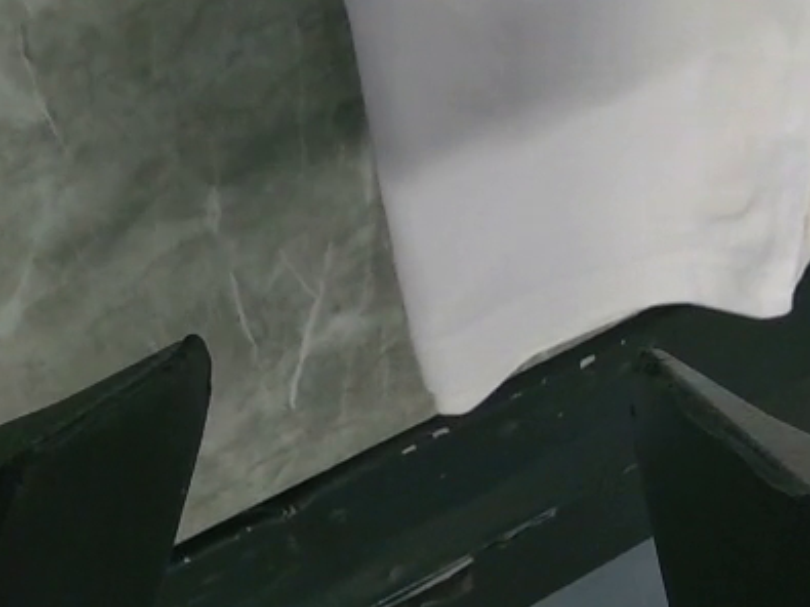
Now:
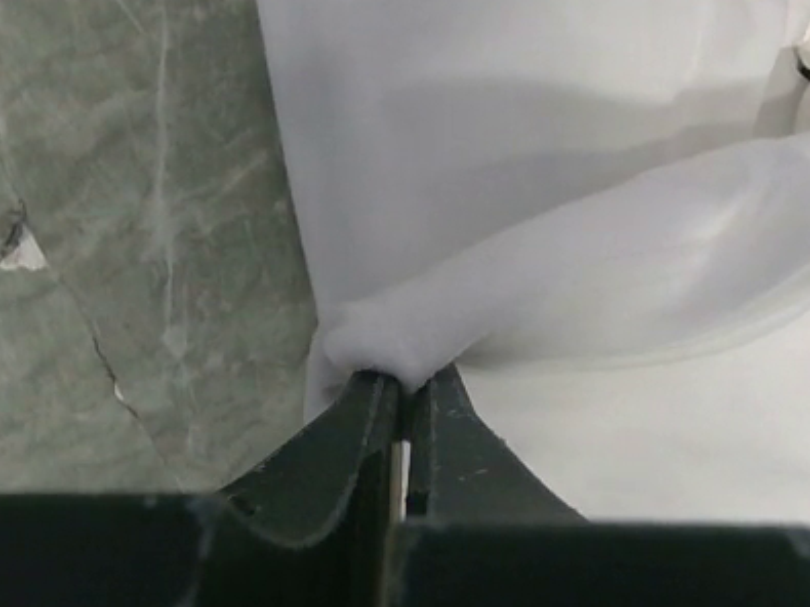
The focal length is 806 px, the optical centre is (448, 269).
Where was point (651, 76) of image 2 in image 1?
out of view
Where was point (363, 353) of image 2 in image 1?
moved
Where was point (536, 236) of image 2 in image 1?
moved
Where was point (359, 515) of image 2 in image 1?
on the gripper
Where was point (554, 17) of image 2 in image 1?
out of view
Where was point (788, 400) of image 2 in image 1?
out of view
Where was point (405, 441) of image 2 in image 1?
on the gripper
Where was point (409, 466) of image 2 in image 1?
on the gripper
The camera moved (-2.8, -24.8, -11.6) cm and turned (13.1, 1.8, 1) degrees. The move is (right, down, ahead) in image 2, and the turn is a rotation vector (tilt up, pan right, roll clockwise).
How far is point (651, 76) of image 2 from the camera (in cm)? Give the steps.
Match in image 1: out of view, so can't triangulate
Depth by eye ≈ 18.7 cm
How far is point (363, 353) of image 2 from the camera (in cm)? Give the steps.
Match in image 1: it moved, so can't triangulate
Depth by eye ≈ 13.1 cm
